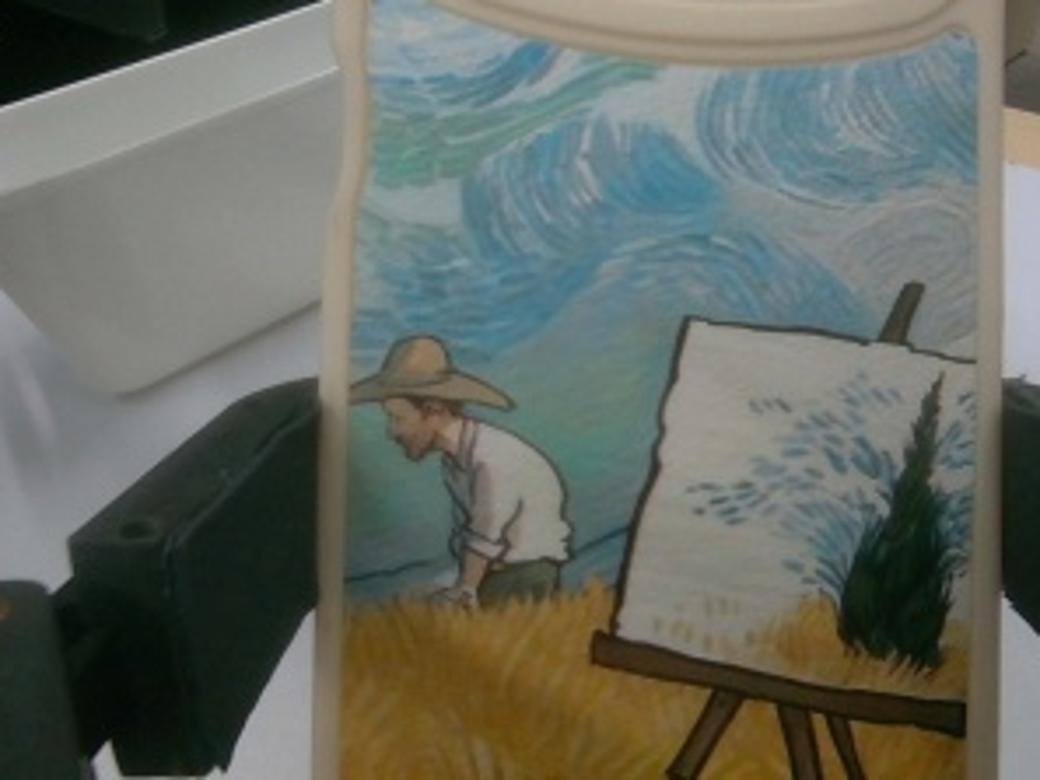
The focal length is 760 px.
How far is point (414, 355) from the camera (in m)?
0.08
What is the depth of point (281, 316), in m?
0.33
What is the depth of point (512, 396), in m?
0.08
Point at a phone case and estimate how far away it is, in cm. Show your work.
Location: (663, 306)
Edges: (326, 356), (995, 362)
Apparent size = √((995 − 326)² + (362 − 356)²) = 669 px
Physical size ≈ 6.9 cm
Distance = focal length × physical size ÷ apparent size = 760 × 6.9 ÷ 669 = 7.8 cm
